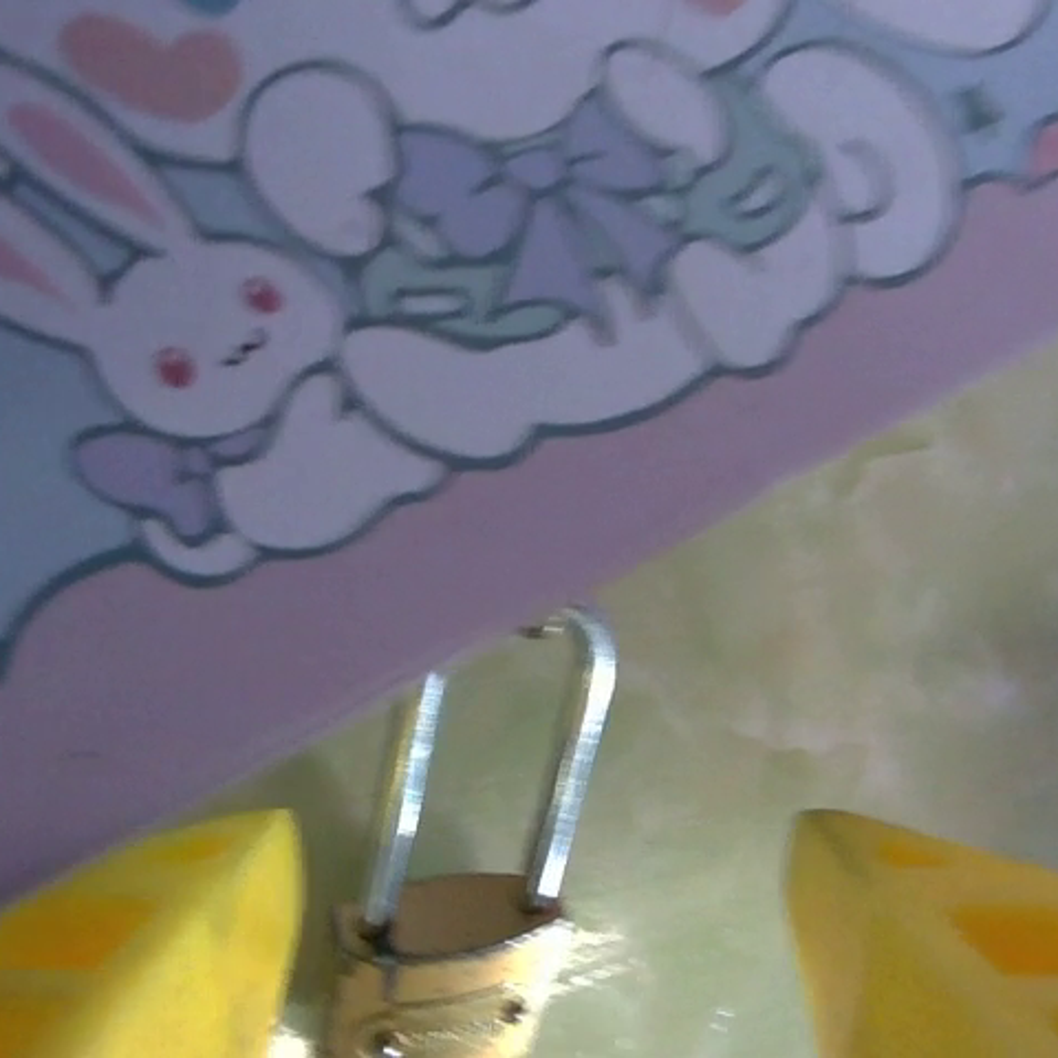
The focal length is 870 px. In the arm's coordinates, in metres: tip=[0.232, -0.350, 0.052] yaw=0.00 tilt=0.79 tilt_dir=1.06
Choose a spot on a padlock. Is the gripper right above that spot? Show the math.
Padlock: at (455, 979)
Where the gripper would land: (433, 763)
Error right in the picture ≈ -0.003 m
Error up in the picture ≈ -0.023 m
Picture right, in the arm's axes = (cos(yaw), sin(yaw)) = (cos(0.00), sin(0.00)) = (1.000, 0.000)
Picture up, in the arm's axes = (-sin(yaw), cos(yaw)) = (0.000, 1.000)
Move = error right * picture right + error up * picture up = -0.003 * (1.000, 0.000) + (-0.023) * (0.000, 1.000) = (-0.003, -0.023) m
New position = tip + move = (0.232, -0.350) + (-0.003, -0.023) = (0.229, -0.373) m
Distance to move = sqrt((-0.003)^2 + (-0.023)^2) = 0.023 m
Lined up (within 0.02 m)? 0.023 >= 0.02, so no
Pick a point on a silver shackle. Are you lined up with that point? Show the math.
Silver shackle: at (576, 739)
Where the gripper would land: (433, 763)
Error right in the picture ≈ 0.008 m
Error up in the picture ≈ 0.006 m
Picture right, in the arm's axes = (cos(yaw), sin(yaw)) = (cos(0.00), sin(0.00)) = (1.000, 0.000)
Picture up, in the arm's axes = (-sin(yaw), cos(yaw)) = (0.000, 1.000)
Move = error right * picture right + error up * picture up = 0.008 * (1.000, 0.000) + 0.006 * (0.000, 1.000) = (0.008, 0.006) m
New position = tip + move = (0.232, -0.350) + (0.008, 0.006) = (0.240, -0.344) m
Distance to move = sqrt(0.008^2 + 0.006^2) = 0.010 m
Lined up (within 0.02 m)? 0.010 < 0.02, so yes
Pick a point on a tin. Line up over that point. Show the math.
Tin: at (380, 331)
Where the gripper would land: (433, 763)
Error right in the picture ≈ -0.030 m
Error up in the picture ≈ 0.035 m
Picture right, in the arm's axes = (cos(yaw), sin(yaw)) = (cos(0.00), sin(0.00)) = (1.000, 0.000)
Picture up, in the arm's axes = (-sin(yaw), cos(yaw)) = (0.000, 1.000)
Move = error right * picture right + error up * picture up = -0.030 * (1.000, 0.000) + 0.035 * (0.000, 1.000) = (-0.030, 0.035) m
New position = tip + move = (0.232, -0.350) + (-0.030, 0.035) = (0.202, -0.315) m
Distance to move = sqrt((-0.030)^2 + 0.035^2) = 0.046 m
Lined up already (within 0.02 m)? 0.046 >= 0.02, so no
